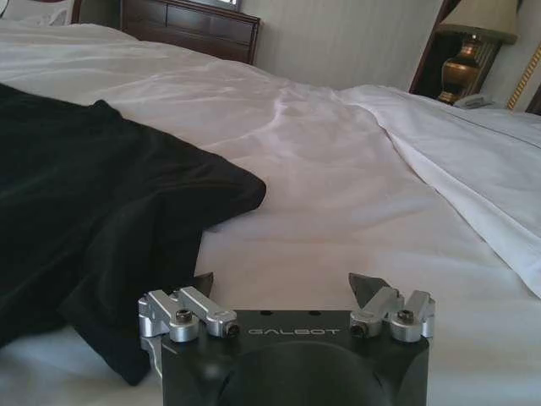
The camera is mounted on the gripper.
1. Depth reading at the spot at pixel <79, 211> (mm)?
218 millimeters
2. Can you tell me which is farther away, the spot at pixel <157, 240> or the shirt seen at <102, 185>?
the shirt seen at <102, 185>
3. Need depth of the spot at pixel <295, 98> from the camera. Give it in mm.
893 millimeters
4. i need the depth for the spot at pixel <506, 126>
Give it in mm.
646 millimeters
